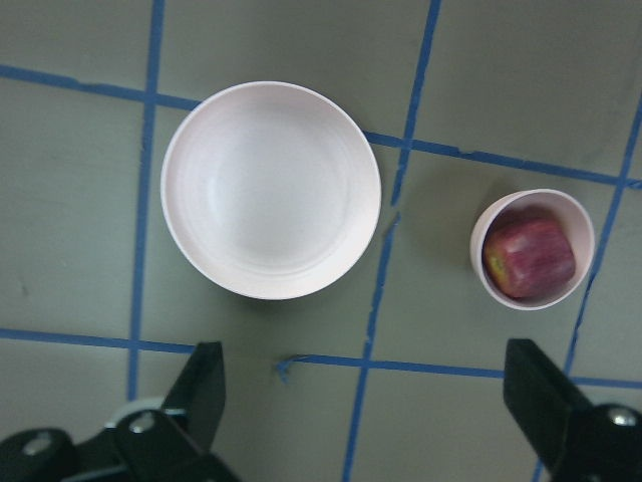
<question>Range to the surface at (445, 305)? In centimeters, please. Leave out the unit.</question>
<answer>50.8</answer>
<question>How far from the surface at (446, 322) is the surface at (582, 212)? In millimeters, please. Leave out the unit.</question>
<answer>175</answer>
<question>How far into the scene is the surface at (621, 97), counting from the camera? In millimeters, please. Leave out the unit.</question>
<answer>480</answer>
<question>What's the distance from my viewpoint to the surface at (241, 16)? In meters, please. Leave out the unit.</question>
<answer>0.411</answer>
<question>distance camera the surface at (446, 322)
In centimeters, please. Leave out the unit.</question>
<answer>51.2</answer>
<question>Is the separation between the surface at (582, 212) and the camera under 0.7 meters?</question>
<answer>Yes.</answer>
